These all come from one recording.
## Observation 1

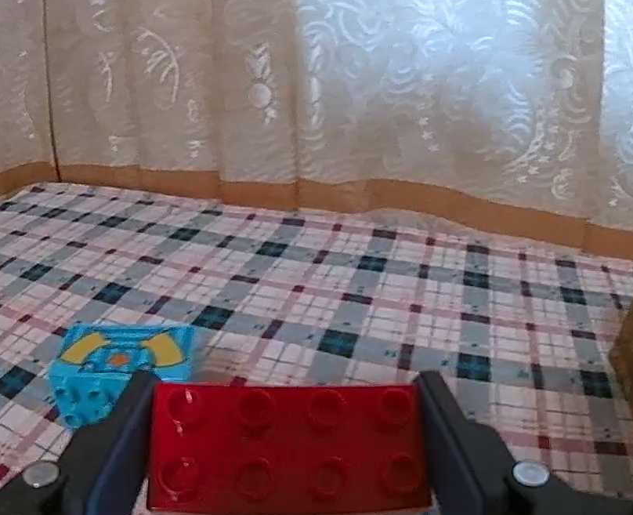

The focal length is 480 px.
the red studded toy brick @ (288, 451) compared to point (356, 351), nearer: the red studded toy brick @ (288, 451)
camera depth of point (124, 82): 45.5 cm
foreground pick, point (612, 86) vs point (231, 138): point (612, 86)
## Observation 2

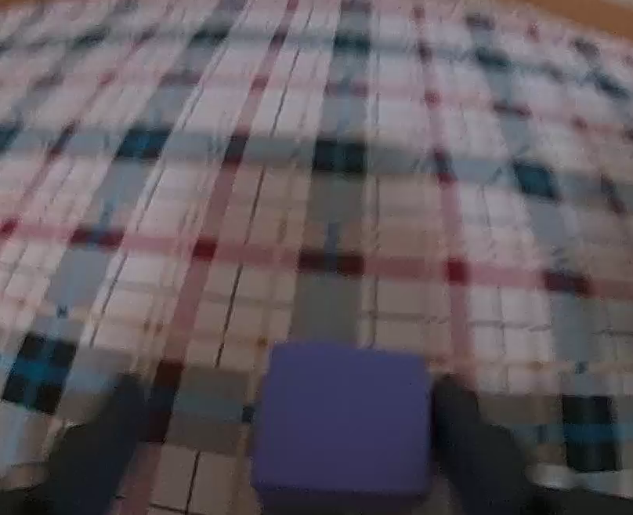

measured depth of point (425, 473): 9.3 cm
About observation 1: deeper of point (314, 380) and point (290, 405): point (314, 380)
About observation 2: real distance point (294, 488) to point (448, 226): 10.9 cm
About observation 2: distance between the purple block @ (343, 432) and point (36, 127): 20.4 cm
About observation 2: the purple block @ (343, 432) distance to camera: 9.8 cm
